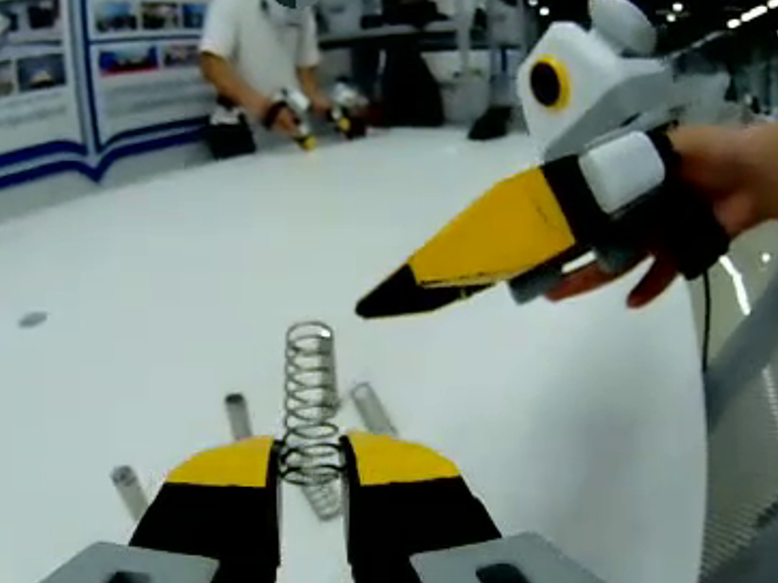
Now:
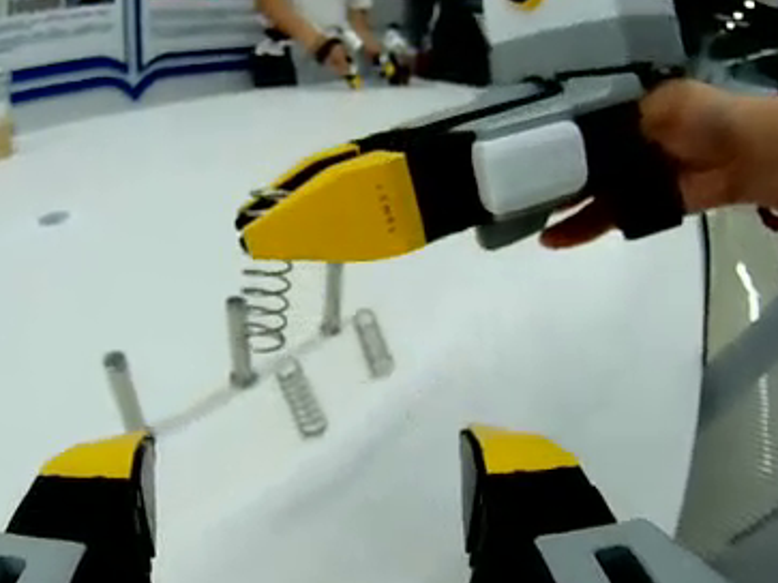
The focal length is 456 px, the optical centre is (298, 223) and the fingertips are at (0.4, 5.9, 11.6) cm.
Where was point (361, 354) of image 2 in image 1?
[362, 426]
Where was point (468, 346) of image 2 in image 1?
[473, 404]
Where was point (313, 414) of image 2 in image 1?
[329, 496]
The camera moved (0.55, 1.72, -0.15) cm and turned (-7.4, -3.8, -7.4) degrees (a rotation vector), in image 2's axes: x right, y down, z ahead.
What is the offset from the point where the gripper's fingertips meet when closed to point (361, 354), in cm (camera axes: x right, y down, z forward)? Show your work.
Same point in image 1: (362, 426)
Lens distortion: too large to triangulate
Depth: about 28.3 cm
Right of the camera: about 4.1 cm
Down from the camera: about 8.4 cm
Offset = (right, down, depth) - fingertips = (4.1, 8.4, 28.3) - (0.4, 5.9, 11.6) = (3.7, 2.5, 16.7) cm
Between the fingers? no
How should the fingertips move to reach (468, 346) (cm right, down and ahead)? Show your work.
Same point in image 1: (473, 404)
Lens distortion: too large to triangulate
Depth: about 28.7 cm
Right of the camera: about 11.6 cm
Down from the camera: about 8.3 cm
Offset = (right, down, depth) - fingertips = (11.6, 8.3, 28.7) - (0.4, 5.9, 11.6) = (11.2, 2.4, 17.1) cm
Between the fingers? no
